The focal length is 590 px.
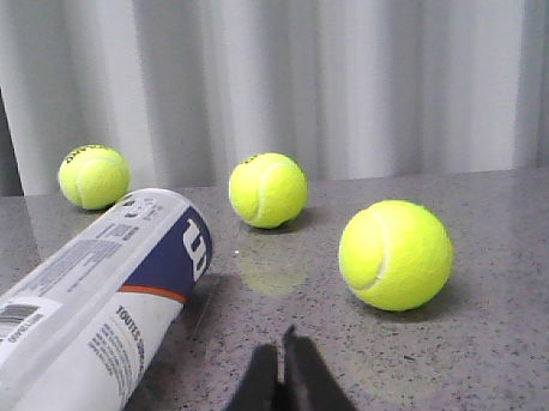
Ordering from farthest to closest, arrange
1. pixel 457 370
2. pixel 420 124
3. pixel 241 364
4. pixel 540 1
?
pixel 420 124
pixel 540 1
pixel 241 364
pixel 457 370

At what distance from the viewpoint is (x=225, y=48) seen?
64.8cm

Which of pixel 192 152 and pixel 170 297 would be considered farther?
pixel 192 152

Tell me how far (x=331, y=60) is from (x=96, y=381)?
49.9 cm

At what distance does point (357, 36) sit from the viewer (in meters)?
0.625

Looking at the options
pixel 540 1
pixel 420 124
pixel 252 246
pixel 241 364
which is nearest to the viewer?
pixel 241 364

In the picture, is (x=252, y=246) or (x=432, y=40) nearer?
(x=252, y=246)

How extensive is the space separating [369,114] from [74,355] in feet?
1.596

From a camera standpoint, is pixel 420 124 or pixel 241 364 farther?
pixel 420 124

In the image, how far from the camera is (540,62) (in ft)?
2.056

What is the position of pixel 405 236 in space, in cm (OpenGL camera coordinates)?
(7.4, -1.8, -33.3)

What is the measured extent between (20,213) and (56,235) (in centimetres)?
9.7

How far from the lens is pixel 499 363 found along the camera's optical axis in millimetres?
298

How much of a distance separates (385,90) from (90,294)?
460mm

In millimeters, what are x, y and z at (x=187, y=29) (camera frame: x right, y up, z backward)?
(-95, 192, -652)

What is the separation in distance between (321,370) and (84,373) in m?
0.156

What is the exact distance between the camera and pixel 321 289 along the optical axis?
39.3 centimetres

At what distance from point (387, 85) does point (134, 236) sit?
40.1cm

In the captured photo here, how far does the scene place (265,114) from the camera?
660 mm

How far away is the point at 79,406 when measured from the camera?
21.7cm

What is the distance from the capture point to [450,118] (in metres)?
0.667

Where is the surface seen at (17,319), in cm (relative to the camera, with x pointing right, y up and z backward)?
(-10.0, -4.4, -23.0)

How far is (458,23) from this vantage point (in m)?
0.628
